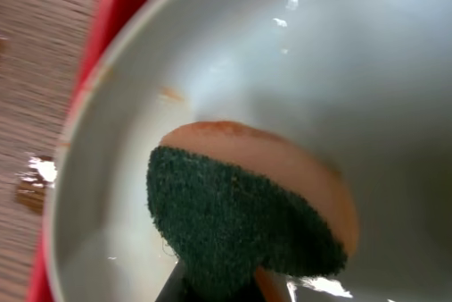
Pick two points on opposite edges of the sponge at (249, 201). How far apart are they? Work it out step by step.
True span ≈ 4.1 cm
Opposite edges: (230, 121), (266, 269)
Apparent span = sqrt((266 - 230)^2 + (269 - 121)^2) = 152 px
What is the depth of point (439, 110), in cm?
7.9
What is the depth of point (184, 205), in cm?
6.6
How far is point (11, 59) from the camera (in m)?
0.086
